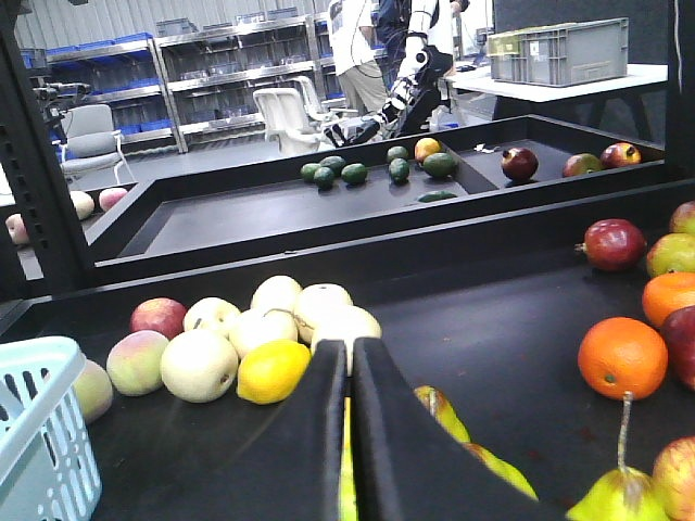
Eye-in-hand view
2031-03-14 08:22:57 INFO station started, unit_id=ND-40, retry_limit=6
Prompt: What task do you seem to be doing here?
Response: Picking up or sorting fruit

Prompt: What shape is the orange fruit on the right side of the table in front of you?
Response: It is round, like a ball.

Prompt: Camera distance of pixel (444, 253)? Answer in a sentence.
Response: The depth at pixel (444, 253) is 87.7 centimetres.

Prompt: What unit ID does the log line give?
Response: ND-40

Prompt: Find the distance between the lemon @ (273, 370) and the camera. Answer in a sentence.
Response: From the viewpoint of this photo, the lemon @ (273, 370) is 59.2 centimetres away.

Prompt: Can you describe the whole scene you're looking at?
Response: I'm looking at black tables or trays with artificial-looking fruit spread over them, and a dark gripper reaches in from the bottom of the view. A pale plastic basket sits at the left edge. Behind the tables there are metal shelves with blue bins, some chairs, a person standing and a grey crate on a white table.

